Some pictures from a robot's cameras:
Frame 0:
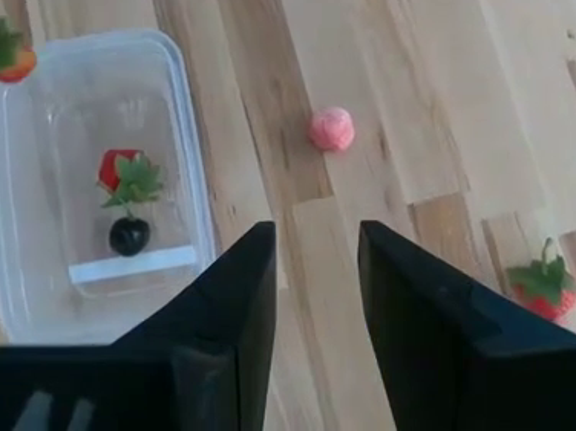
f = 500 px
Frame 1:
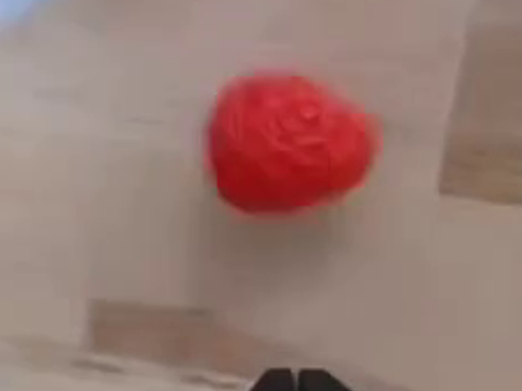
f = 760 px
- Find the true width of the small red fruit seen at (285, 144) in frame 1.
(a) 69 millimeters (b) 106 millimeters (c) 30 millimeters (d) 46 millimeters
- c
